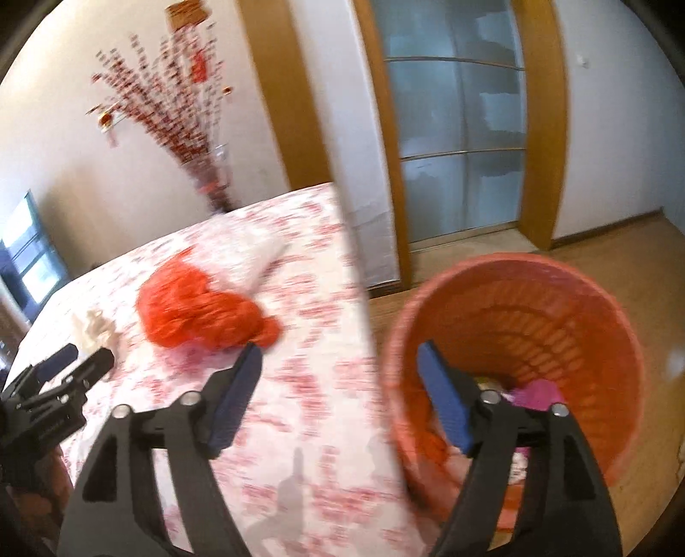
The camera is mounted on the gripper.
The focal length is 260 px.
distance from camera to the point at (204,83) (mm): 433
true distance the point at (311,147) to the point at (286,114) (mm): 148
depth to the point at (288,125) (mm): 758
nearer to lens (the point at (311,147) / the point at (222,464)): point at (222,464)
